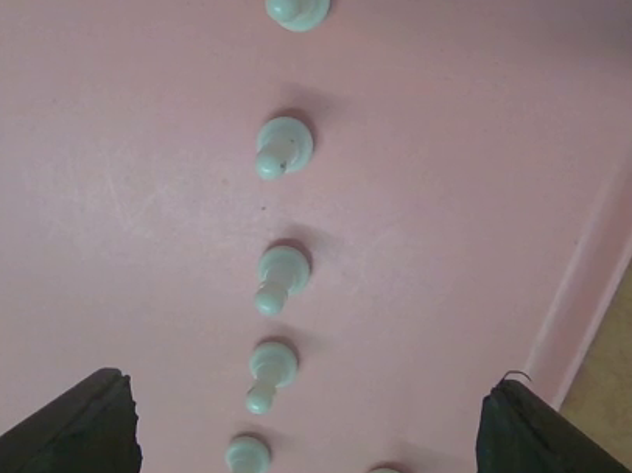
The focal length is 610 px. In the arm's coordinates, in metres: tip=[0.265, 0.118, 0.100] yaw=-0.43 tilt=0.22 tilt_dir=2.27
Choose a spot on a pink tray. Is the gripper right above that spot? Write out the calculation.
Pink tray: pixel (81, 66)
Where the gripper would land: (374, 207)
Gap right in the picture ≈ -0.087 m
Gap up in the picture ≈ 0.038 m
Picture right, in the arm's axes = (cos(yaw), sin(yaw)) = (cos(-0.43), sin(-0.43)) = (0.909, -0.417)
Picture up, in the arm's axes = (-sin(yaw), cos(yaw)) = (0.417, 0.909)
Move = gap right × picture right + gap up × picture up = -0.087 × (0.909, -0.417) + 0.038 × (0.417, 0.909) = (-0.063, 0.071) m
Goal = tip + move = (0.265, 0.118) + (-0.063, 0.071) = (0.202, 0.189) m
Length of the move = √((-0.063)² + 0.071²) = 0.095 m
Lined up (within 0.02 m)? 0.095 ≥ 0.02, so no
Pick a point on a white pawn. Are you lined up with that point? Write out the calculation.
White pawn: pixel (248, 455)
Where the gripper would land: (374, 207)
Gap right in the picture ≈ -0.040 m
Gap up in the picture ≈ -0.095 m
Picture right, in the arm's axes = (cos(yaw), sin(yaw)) = (cos(-0.43), sin(-0.43)) = (0.909, -0.417)
Picture up, in the arm's axes = (-sin(yaw), cos(yaw)) = (0.417, 0.909)
Move = gap right × picture right + gap up × picture up = -0.040 × (0.909, -0.417) + (-0.095) × (0.417, 0.909) = (-0.076, -0.070) m
Goal = tip + move = (0.265, 0.118) + (-0.076, -0.070) = (0.189, 0.048) m
Length of the move = √((-0.076)² + (-0.070)²) = 0.103 m
Lined up (within 0.02 m)? 0.103 ≥ 0.02, so no
